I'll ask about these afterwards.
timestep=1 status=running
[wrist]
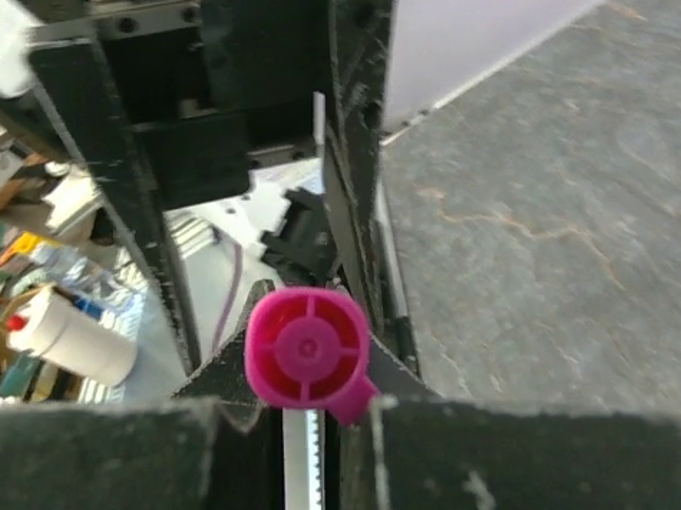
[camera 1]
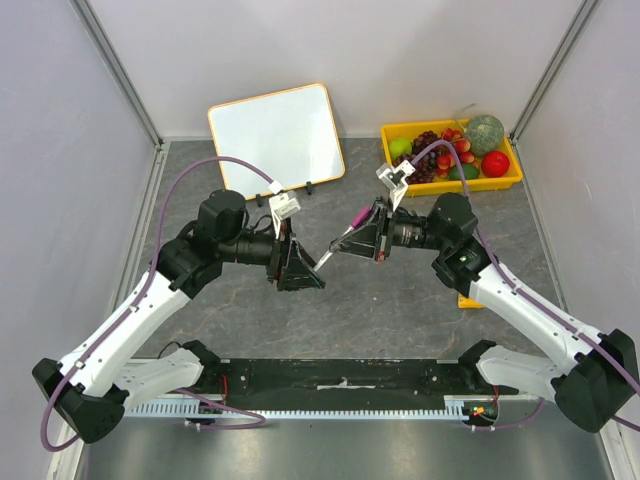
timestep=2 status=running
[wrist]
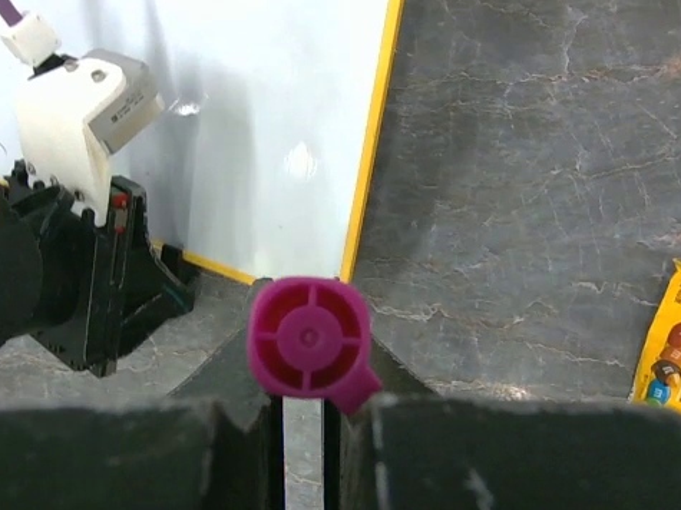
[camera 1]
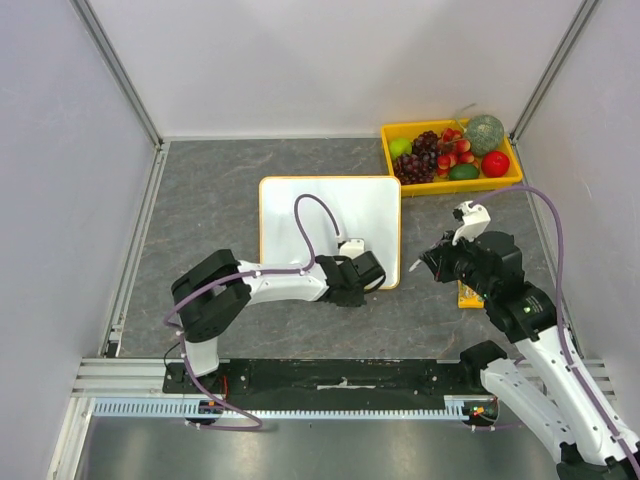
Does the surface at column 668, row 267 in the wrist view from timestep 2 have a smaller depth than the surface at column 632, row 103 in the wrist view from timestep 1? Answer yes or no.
yes
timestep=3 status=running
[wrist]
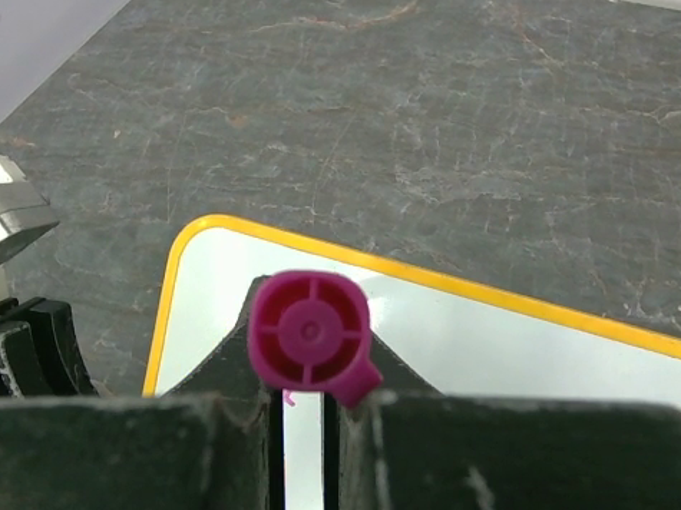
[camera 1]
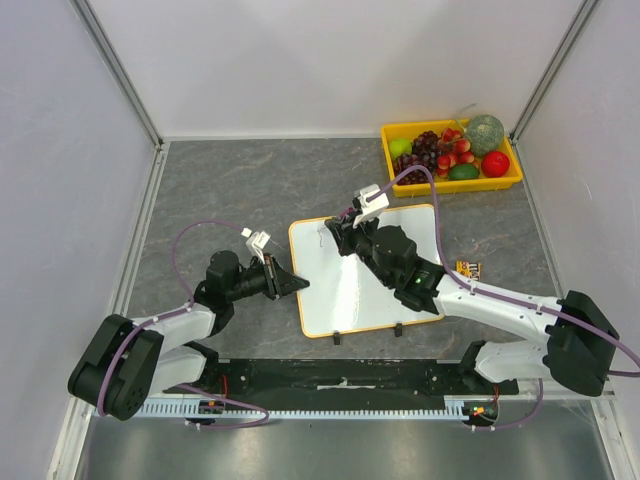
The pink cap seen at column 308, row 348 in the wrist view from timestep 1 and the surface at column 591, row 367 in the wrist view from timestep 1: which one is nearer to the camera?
the pink cap seen at column 308, row 348 in the wrist view from timestep 1
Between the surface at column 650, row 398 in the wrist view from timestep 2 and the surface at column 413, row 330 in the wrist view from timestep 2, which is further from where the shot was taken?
the surface at column 413, row 330 in the wrist view from timestep 2
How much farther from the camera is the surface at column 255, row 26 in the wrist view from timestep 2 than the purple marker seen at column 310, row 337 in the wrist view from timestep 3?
0.203 m
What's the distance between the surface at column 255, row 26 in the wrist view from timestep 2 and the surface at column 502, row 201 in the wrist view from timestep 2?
0.175 m
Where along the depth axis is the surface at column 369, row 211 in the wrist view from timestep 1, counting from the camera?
0.197 m
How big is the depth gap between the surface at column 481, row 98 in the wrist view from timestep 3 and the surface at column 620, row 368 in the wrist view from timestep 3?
0.296 m
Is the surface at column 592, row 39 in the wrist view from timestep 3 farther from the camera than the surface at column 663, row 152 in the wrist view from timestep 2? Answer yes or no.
yes
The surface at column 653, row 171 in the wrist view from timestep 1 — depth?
0.481 m
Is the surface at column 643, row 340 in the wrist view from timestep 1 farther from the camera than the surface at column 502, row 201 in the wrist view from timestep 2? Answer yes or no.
yes
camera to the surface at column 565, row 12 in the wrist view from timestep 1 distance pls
0.707 m
